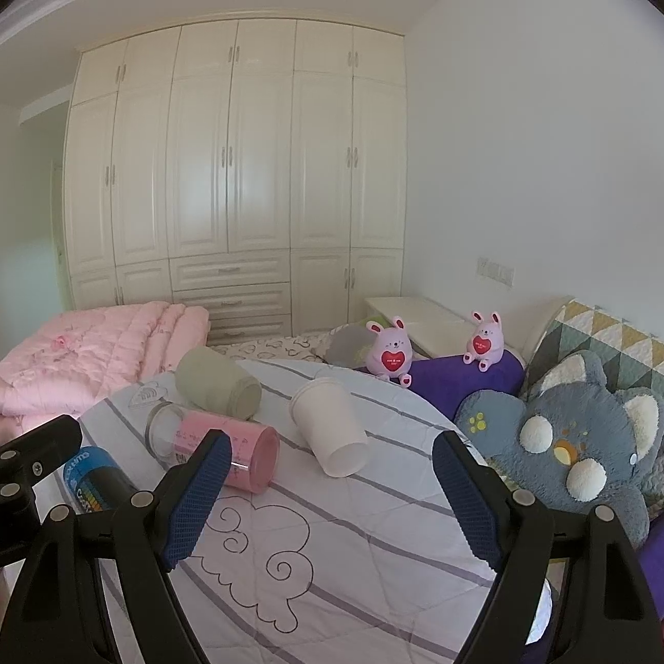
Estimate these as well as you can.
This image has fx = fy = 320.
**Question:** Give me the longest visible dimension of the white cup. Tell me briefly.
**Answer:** Along its longest axis, the white cup measures 10.9 centimeters.

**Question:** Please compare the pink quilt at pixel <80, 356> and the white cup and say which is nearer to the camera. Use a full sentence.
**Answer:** For the pink quilt at pixel <80, 356> versus the white cup, closer to the camera is the white cup.

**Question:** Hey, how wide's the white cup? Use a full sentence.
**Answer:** The physical width of the white cup comes out to 5.7 centimeters.

